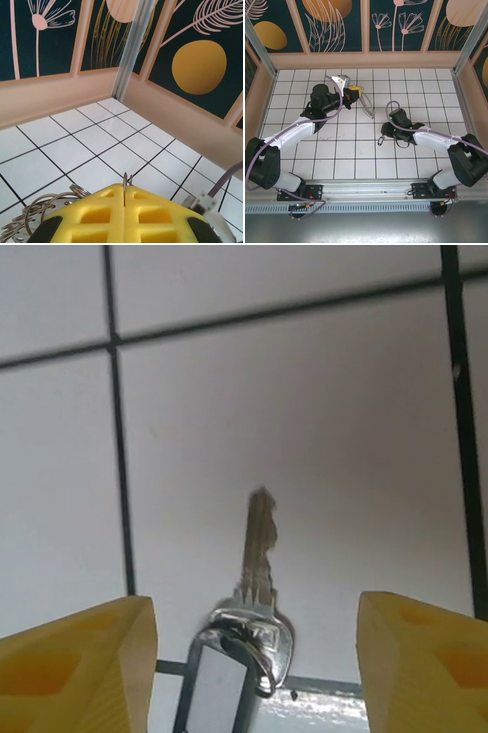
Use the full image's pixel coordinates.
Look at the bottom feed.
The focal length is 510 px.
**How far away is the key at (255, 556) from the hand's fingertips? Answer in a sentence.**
The key at (255, 556) lies roughly 4.8 centimetres from the fingertips.

